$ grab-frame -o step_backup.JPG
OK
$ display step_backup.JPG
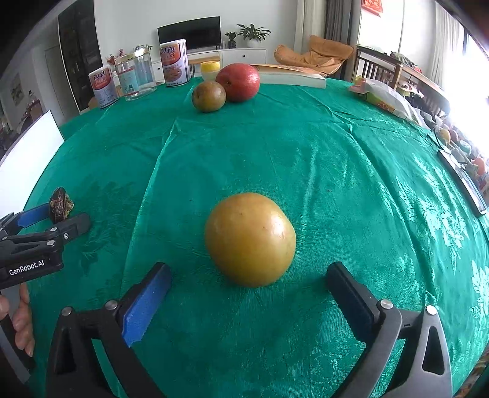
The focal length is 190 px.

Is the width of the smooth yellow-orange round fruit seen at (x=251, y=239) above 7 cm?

No

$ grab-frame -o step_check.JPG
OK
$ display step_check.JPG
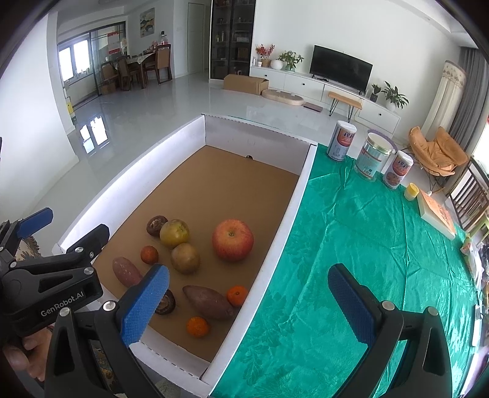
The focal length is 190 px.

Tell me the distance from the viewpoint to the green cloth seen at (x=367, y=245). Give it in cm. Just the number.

33.9

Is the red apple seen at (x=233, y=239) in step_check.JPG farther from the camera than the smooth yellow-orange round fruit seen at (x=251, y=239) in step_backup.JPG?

Yes

